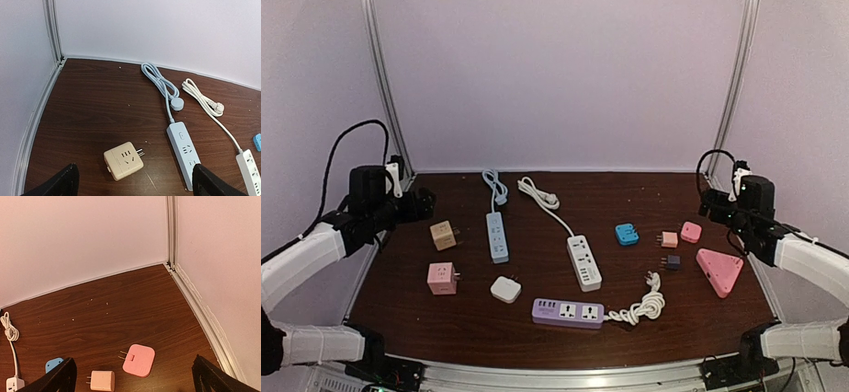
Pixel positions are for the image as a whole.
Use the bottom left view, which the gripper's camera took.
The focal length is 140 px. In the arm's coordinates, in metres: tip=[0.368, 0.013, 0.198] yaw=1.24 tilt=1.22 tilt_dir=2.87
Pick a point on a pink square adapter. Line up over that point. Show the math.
Pink square adapter: at (138, 361)
Spot straight below the gripper: (150, 390)
Gap right in the image ~ -0.019 m
Gap up in the image ~ 0.061 m
Image right, in the arm's axes = (cos(yaw), sin(yaw)) = (cos(1.24), sin(1.24)) = (0.325, 0.946)
Image up, in the arm's axes = (-sin(yaw), cos(yaw)) = (-0.946, 0.325)
Move = gap right * image right + gap up * image up = -0.019 * (0.325, 0.946) + 0.061 * (-0.946, 0.325) = (-0.064, 0.002) m
Target = tip + move = (0.368, 0.013) + (-0.064, 0.002) = (0.304, 0.015) m
Distance to move = sqrt((-0.064)**2 + 0.002**2) = 0.064 m
Lined up to begin with (within 0.02 m)? 0.064 >= 0.02, so no
